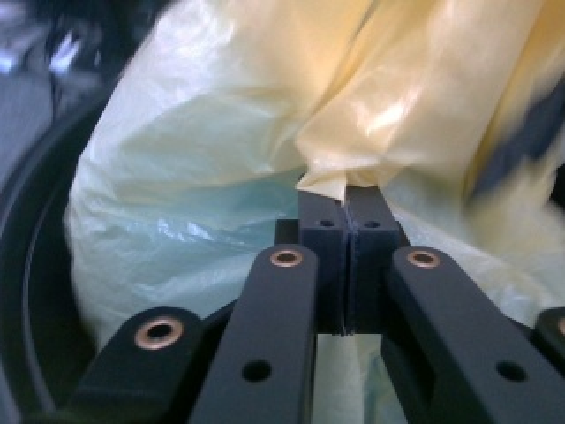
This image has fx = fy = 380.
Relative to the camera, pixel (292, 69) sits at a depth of 11.1 cm.
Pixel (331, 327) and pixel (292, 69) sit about 7.2 cm from each other.
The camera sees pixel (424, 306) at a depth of 6.3 cm.
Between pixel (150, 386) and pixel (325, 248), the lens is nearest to pixel (150, 386).
